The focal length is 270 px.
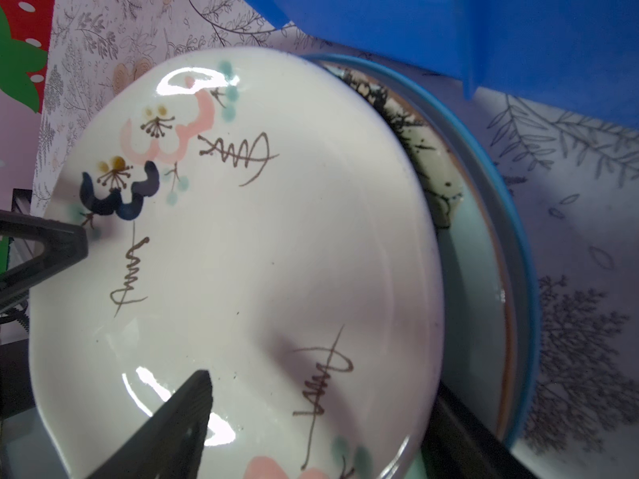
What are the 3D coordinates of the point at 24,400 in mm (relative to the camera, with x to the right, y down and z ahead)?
(-271, 139, 241)

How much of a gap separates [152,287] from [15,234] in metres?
0.061

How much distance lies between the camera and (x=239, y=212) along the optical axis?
12.7 centimetres

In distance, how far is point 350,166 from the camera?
9.6cm

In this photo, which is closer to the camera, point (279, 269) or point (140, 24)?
point (279, 269)

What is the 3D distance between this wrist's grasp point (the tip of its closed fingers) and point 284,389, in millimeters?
24

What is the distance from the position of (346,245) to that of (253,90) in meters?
0.073

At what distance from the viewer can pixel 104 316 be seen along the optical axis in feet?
0.468

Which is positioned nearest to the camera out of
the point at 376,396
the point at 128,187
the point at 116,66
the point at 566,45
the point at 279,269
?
the point at 566,45

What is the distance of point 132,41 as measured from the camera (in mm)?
231

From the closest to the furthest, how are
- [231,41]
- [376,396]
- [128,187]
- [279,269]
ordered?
1. [376,396]
2. [279,269]
3. [128,187]
4. [231,41]

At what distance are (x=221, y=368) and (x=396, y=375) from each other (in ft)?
0.273

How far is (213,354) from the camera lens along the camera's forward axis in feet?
0.424

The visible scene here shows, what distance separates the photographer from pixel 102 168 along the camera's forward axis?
13.8 centimetres

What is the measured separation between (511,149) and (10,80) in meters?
0.594

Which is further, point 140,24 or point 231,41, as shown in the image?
point 140,24

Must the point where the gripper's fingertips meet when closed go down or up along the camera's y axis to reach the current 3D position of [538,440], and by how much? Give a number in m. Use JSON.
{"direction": "down", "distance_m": 0.019}

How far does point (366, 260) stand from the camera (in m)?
0.095

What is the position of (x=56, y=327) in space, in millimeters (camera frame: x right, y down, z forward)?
(-140, 44, 140)

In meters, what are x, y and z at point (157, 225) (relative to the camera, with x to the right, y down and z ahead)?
(-0.086, -0.007, 0.140)

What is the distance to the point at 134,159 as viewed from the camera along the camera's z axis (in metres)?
0.137

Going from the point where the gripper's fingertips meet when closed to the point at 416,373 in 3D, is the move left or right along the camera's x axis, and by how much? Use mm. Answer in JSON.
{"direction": "right", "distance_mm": 32}

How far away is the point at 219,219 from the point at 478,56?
0.382ft

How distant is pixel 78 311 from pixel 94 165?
7.4 centimetres

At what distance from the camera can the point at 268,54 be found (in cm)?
10.4

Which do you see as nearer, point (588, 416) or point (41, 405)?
point (588, 416)

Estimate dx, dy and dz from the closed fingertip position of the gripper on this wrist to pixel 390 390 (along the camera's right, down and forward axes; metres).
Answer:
(0.027, -0.003, -0.008)
